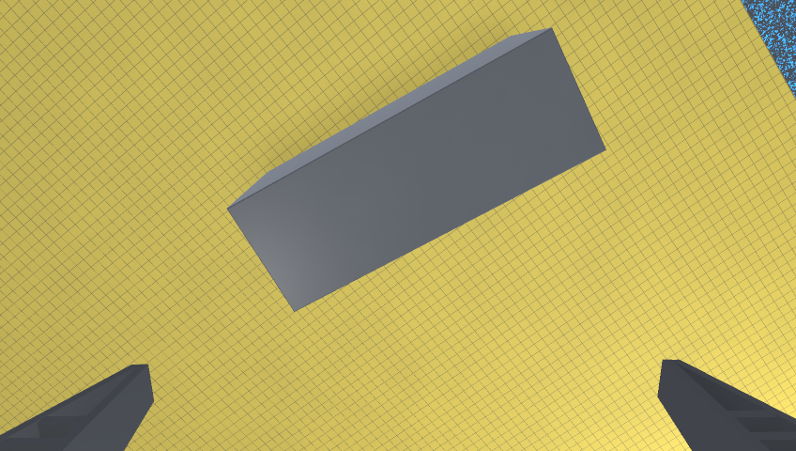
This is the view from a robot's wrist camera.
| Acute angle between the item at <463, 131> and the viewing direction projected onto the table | 63° |
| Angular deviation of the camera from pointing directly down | 16° |
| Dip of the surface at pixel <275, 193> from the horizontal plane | 0° |
